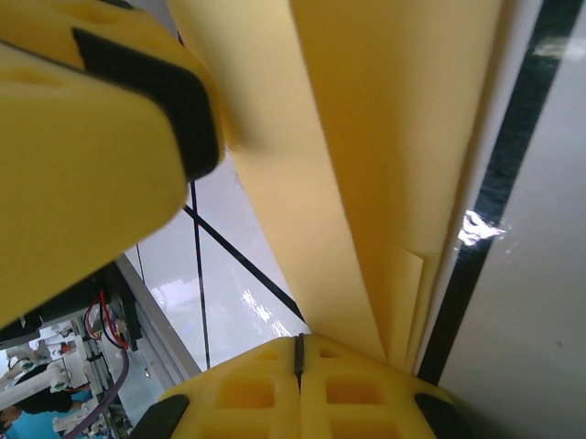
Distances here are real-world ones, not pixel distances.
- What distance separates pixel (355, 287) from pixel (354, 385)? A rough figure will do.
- Roughly 19 mm
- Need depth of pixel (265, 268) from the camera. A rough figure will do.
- Roughly 107 mm
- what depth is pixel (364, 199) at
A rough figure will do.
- Roughly 62 mm
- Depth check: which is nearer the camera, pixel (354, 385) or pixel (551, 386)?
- Pixel (551, 386)
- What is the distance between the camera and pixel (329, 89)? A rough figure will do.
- Roughly 54 mm
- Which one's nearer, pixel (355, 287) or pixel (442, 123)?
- Pixel (442, 123)
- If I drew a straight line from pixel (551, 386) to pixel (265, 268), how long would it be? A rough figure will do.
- Roughly 73 mm
